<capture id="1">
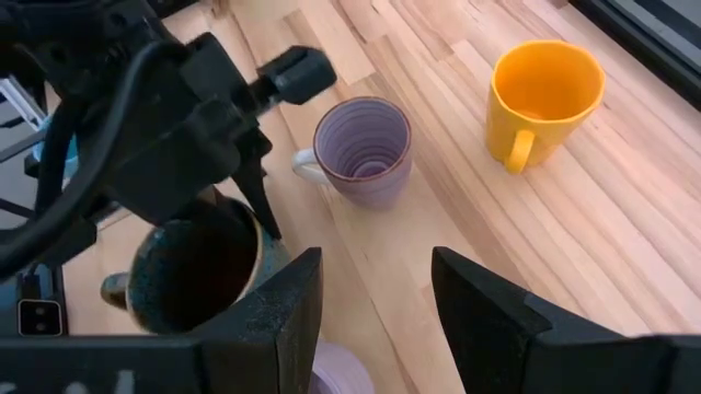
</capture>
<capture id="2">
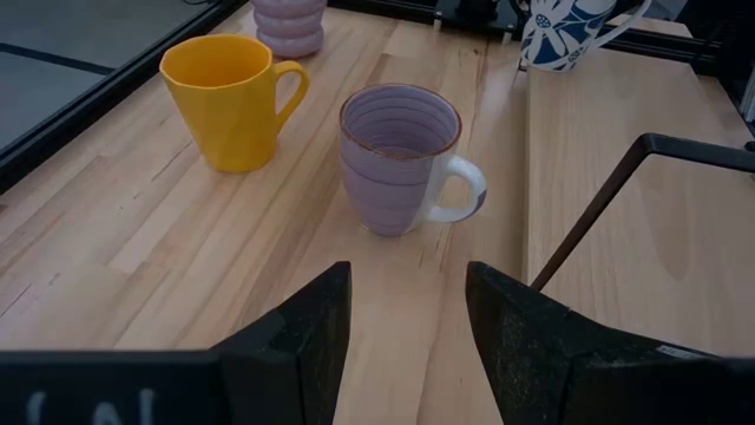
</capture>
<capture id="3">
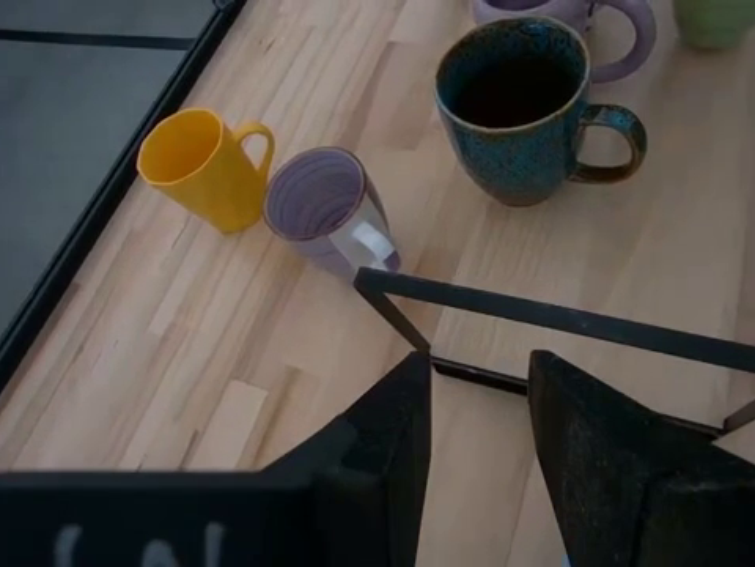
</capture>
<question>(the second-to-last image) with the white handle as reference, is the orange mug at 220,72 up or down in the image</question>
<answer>up</answer>
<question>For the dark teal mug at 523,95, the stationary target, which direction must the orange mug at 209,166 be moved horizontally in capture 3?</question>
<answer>right</answer>
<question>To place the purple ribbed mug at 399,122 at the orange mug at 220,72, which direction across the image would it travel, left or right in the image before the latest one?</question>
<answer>left</answer>
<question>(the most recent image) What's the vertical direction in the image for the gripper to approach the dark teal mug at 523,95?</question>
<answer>up</answer>
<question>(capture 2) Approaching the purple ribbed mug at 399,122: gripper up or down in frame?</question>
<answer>up</answer>
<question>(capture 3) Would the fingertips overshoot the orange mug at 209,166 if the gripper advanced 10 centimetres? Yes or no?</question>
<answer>no</answer>
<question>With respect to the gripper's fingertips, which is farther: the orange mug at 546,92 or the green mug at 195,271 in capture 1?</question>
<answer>the orange mug</answer>
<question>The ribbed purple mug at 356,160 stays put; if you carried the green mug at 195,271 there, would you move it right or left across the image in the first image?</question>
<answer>right</answer>
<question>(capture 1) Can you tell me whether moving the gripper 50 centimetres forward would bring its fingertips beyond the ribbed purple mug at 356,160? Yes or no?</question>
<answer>yes</answer>
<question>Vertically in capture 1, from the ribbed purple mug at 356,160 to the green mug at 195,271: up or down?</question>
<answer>down</answer>
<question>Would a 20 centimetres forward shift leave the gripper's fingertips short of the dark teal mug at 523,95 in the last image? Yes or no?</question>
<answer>yes</answer>
